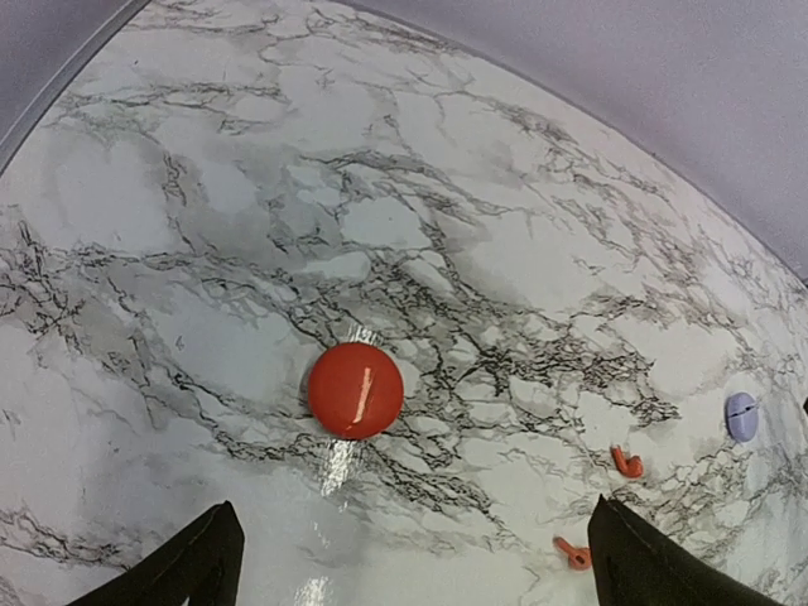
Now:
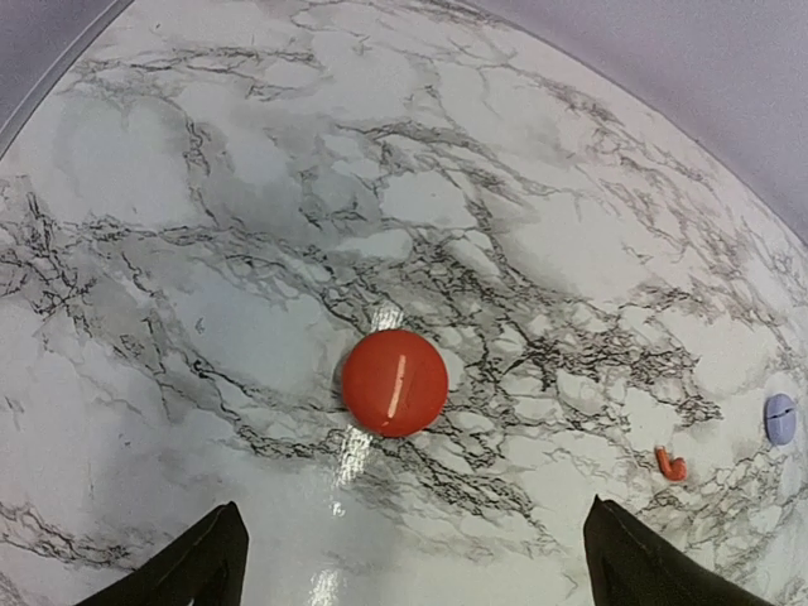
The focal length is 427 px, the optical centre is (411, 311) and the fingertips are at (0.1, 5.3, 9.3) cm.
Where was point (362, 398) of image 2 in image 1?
[327, 405]
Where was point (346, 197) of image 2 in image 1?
[310, 223]
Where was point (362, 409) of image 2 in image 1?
[327, 415]
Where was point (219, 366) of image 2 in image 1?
[197, 379]
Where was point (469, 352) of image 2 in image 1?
[425, 362]
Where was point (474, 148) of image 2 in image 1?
[429, 173]
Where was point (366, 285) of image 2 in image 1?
[329, 304]
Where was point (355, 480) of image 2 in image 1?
[322, 480]
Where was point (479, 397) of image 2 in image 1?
[434, 402]
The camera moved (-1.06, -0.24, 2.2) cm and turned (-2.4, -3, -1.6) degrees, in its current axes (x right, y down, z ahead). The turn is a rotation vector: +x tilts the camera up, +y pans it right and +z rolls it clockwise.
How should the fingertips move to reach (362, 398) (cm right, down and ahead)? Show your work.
In image 1: (327, 405)
Lens distortion: too large to triangulate
Depth ≈ 18.1 cm
Right of the camera = (x − centre x) × depth ÷ focal length = (362 − 411) × 18.1 ÷ 427 = -2.1 cm
Down from the camera = (y − centre y) × depth ÷ focal length = (398 − 311) × 18.1 ÷ 427 = 3.7 cm
Offset = (right, down, depth) − fingertips = (-2.1, 3.7, 18.1) − (0.1, 5.3, 9.3) = (-2.2, -1.6, 8.8) cm
If I closed now, would that point be between the fingertips? no
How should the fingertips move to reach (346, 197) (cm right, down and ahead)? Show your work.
In image 1: (310, 223)
Lens distortion: too large to triangulate
Depth ≈ 22.6 cm
Right of the camera ≈ -3.6 cm
Down from the camera ≈ -6.2 cm
Offset = (right, down, depth) − fingertips = (-3.6, -6.2, 22.6) − (0.1, 5.3, 9.3) = (-3.7, -11.5, 13.3) cm
If I closed now, would that point be between the fingertips? no
